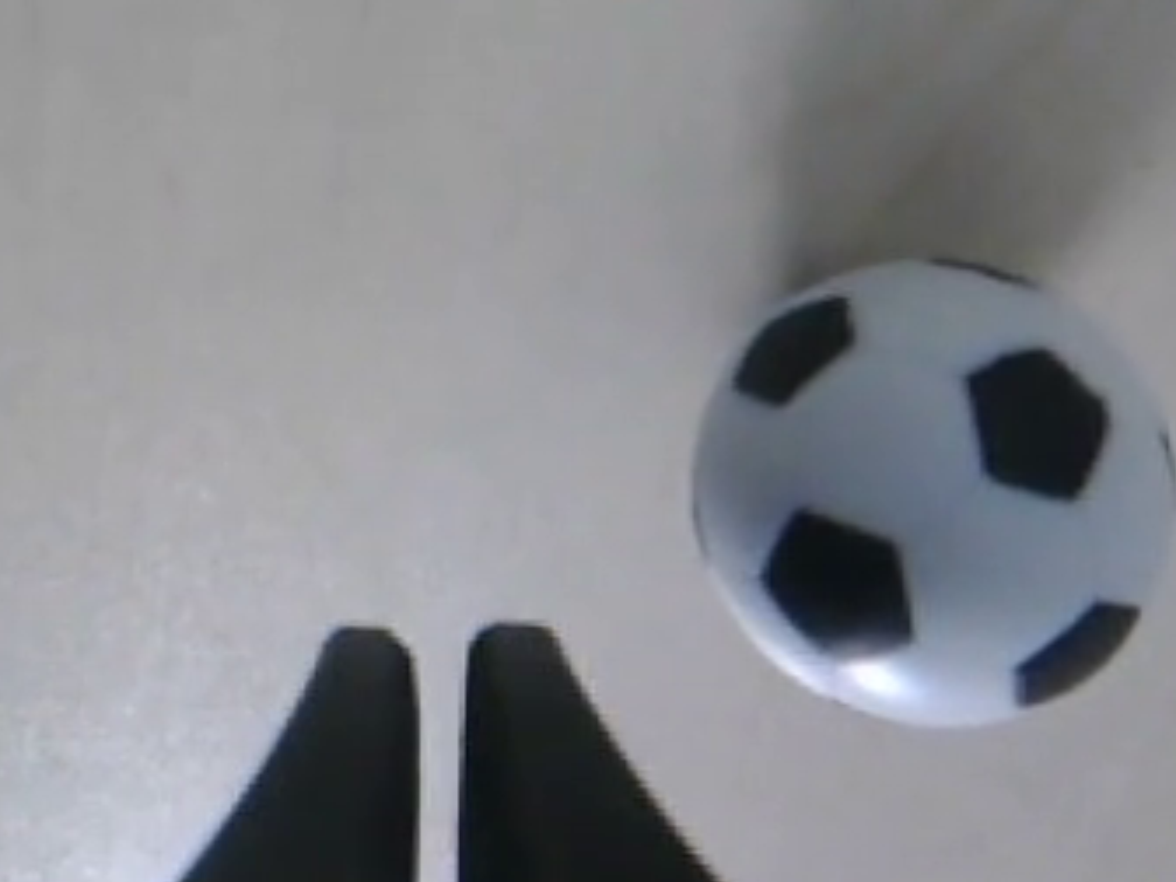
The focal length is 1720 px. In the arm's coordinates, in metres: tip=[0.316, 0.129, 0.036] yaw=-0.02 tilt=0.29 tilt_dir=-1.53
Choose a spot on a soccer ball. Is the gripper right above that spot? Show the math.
Soccer ball: at (936, 456)
Spot straight below the gripper: (438, 386)
Error right in the picture ≈ 0.034 m
Error up in the picture ≈ 0.019 m (measured parallel to the ground, though from here the point appears below the landing spot)
Picture right, in the arm's axes = (cos(yaw), sin(yaw)) = (cos(-0.02), sin(-0.02)) = (1.000, -0.020)
Picture up, in the arm's axes = (-sin(yaw), cos(yaw)) = (0.020, 1.000)
Move = error right * picture right + error up * picture up = 0.034 * (1.000, -0.020) + 0.019 * (0.020, 1.000) = (0.034, 0.018) m
Target = tip + move = (0.316, 0.129) + (0.034, 0.018) = (0.350, 0.147) m
Length of the move = sqrt(0.034^2 + 0.018^2) = 0.038 m
Lined up (within 0.02 m)? 0.038 >= 0.02, so no
